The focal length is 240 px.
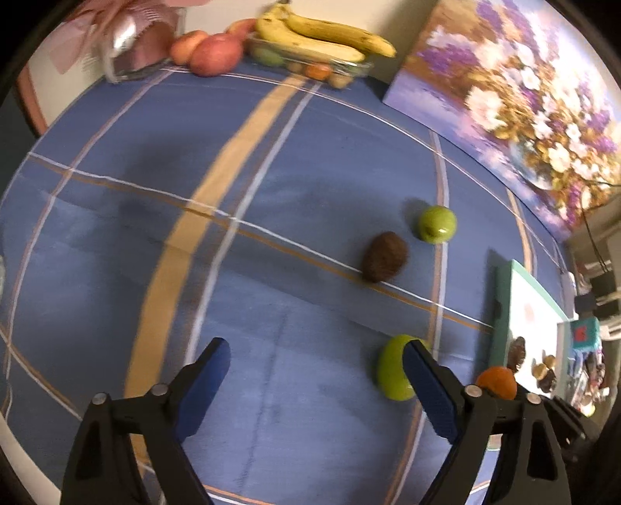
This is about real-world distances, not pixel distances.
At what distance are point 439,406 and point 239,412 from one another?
0.13m

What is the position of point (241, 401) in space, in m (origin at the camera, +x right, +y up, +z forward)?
(-0.050, -0.088, 0.142)

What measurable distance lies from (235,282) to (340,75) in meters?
0.32

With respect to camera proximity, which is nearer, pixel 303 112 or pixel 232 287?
pixel 232 287

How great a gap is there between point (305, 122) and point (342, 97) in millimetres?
99

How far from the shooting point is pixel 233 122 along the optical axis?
0.21 m

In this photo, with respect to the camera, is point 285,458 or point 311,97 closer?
point 285,458

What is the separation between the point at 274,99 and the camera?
0.23 meters

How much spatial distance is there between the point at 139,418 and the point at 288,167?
0.21m

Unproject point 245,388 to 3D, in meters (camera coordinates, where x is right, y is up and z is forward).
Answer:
(-0.047, -0.079, 0.145)

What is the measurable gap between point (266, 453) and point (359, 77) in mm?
490

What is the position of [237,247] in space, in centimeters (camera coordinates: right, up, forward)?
(-5.7, 1.9, 17.2)

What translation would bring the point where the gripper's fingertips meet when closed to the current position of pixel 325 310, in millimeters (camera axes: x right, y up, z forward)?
(9, 7, 45)

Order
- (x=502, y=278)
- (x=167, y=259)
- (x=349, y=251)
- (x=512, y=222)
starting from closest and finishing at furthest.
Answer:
(x=167, y=259) → (x=349, y=251) → (x=502, y=278) → (x=512, y=222)

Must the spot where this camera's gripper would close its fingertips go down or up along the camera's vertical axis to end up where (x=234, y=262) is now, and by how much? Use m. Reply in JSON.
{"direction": "up", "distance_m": 0.043}

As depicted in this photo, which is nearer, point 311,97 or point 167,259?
point 167,259

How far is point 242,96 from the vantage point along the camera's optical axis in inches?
8.80

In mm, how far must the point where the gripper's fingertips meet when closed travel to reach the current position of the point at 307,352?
40

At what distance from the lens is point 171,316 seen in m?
0.14

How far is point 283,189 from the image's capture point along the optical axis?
0.20 m

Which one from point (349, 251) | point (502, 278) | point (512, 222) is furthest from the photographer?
point (512, 222)

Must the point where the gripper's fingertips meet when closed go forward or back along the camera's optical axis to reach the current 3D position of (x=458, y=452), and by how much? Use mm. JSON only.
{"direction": "back", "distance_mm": 88}

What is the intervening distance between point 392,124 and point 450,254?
0.646 ft

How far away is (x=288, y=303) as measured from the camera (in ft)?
0.56

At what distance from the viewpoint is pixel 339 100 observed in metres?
0.26

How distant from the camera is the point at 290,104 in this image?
234 millimetres

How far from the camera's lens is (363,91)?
291 mm
